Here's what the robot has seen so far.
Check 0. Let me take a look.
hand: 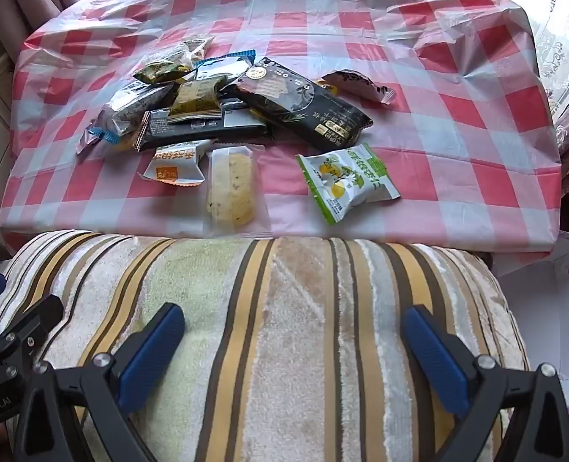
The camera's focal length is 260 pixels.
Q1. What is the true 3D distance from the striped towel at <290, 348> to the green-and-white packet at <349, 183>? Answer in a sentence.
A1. The distance of the striped towel at <290, 348> from the green-and-white packet at <349, 183> is about 12.1 cm.

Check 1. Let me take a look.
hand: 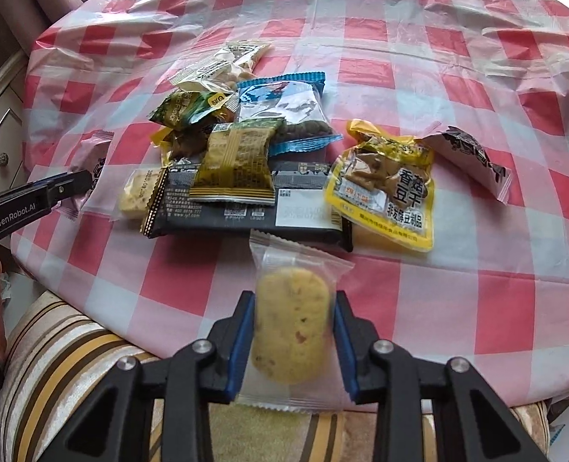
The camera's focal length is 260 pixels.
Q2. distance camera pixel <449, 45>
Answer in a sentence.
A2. The distance between the lens and pixel <449, 45> is 21.9 cm.

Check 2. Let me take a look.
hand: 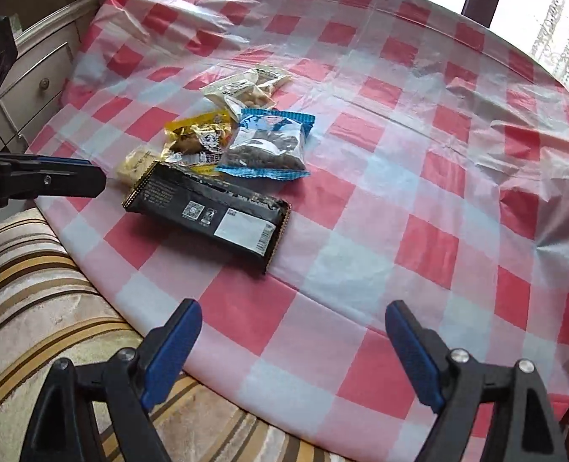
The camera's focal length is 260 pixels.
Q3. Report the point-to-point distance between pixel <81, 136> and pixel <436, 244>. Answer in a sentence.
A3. The estimated distance from pixel <436, 244> to pixel <81, 136> is 45.3 cm.

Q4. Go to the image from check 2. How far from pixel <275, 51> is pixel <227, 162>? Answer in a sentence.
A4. Measured in 3D, the distance from pixel <227, 162> to pixel <275, 51> is 29.7 cm.

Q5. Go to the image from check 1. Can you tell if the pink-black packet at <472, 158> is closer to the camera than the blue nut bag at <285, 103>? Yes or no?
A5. yes

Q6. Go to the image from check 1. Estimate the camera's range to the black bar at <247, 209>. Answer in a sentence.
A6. The distance from the camera to the black bar at <247, 209> is 15.0 cm.

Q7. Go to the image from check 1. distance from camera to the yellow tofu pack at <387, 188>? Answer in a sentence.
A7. The yellow tofu pack at <387, 188> is at a depth of 15.3 cm.

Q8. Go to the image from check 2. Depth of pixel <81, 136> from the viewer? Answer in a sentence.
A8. By my estimate, pixel <81, 136> is 26.9 cm from the camera.

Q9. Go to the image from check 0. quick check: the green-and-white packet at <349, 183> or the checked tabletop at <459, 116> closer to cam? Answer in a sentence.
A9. Comparing the green-and-white packet at <349, 183> and the checked tabletop at <459, 116>, the smaller distance from the camera belongs to the green-and-white packet.

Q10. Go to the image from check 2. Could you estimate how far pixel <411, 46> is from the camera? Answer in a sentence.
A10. The photo places pixel <411, 46> at a depth of 31.8 cm.

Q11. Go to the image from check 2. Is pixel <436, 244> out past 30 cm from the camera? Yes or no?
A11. no

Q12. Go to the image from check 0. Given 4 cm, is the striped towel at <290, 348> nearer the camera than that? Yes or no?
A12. no

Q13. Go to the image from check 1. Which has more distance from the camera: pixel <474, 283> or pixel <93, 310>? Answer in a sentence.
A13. Between pixel <474, 283> and pixel <93, 310>, the one that lies farther from the camera is pixel <93, 310>.

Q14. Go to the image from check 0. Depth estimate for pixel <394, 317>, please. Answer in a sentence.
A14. By my estimate, pixel <394, 317> is 10.7 cm from the camera.

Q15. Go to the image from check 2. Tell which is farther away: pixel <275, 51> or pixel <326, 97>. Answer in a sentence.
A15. Comparing how far pixel <275, 51> and pixel <326, 97> are from the camera, the farther is pixel <275, 51>.

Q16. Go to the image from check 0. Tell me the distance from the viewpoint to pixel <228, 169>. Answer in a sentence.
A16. Looking through the camera, pixel <228, 169> is about 19.3 cm away.

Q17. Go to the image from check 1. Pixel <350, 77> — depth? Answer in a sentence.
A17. By my estimate, pixel <350, 77> is 21.6 cm from the camera.

